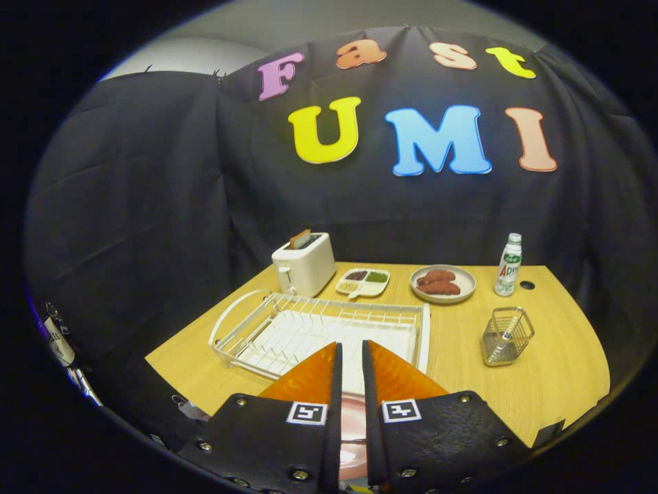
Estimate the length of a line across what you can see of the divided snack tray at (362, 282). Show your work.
Physical span: about 16.7 cm
Opposite edges: (336, 283), (387, 283)
Span in the image = 387 - 336 = 51 px
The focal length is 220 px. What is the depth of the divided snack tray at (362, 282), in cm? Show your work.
Depth = focal length * physical span / span in the image = 220 * 16.7 / 51 = 72.0 cm
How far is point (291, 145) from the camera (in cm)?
80.8
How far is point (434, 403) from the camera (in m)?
0.07
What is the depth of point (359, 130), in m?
0.72
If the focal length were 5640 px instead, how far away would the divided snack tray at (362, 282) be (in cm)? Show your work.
Depth = focal length * physical span / span in the image = 5640 * 16.7 / 51 = 1846.8 cm
